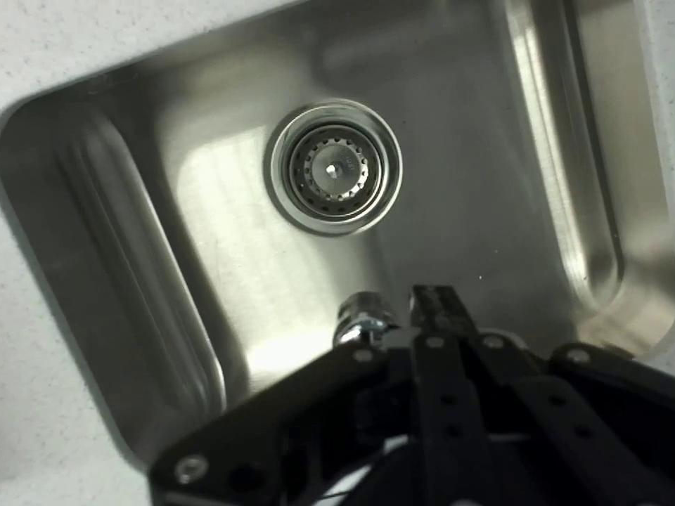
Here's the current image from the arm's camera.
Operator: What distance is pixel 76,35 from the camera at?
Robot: Maybe 29 cm.
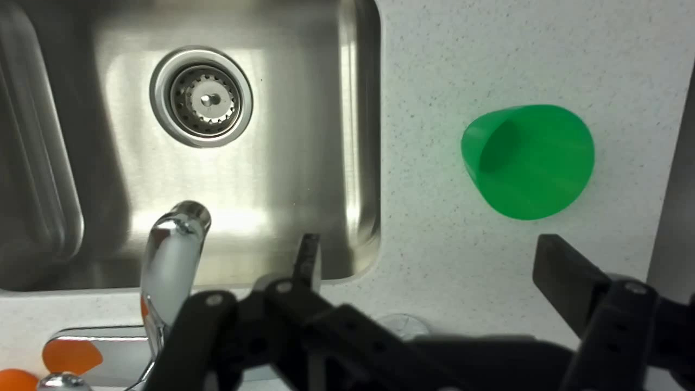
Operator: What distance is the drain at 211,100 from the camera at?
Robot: Maybe 49 cm.
